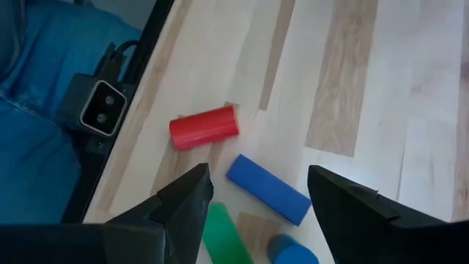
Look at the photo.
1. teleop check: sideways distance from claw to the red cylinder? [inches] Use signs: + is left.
1.7
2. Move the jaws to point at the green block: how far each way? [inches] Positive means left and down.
(1.0, 3.9)
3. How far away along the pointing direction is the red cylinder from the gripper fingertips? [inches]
4.1
